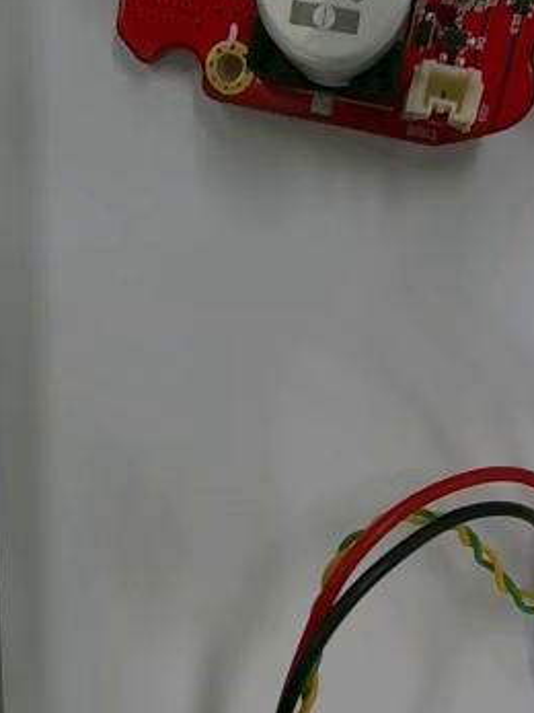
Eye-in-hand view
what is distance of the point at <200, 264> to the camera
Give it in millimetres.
114 mm

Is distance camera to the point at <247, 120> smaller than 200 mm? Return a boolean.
true

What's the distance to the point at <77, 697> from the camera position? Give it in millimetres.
126 mm

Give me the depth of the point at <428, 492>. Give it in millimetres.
120 mm

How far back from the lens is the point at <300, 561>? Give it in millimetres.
122 mm

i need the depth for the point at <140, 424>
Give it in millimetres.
118 mm

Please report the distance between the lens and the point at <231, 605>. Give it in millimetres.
123 mm

